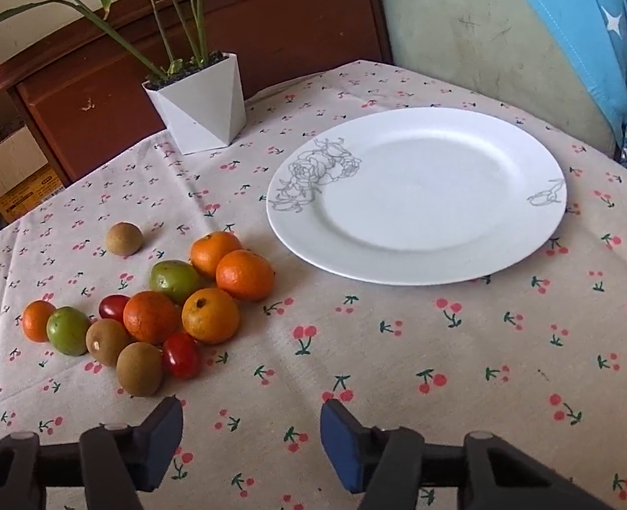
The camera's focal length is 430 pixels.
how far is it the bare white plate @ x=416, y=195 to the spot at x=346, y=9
34.0 cm.
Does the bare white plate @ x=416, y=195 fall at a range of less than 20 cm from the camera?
Nope.
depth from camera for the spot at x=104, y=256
32.1 cm.
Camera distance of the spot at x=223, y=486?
16.6 cm.
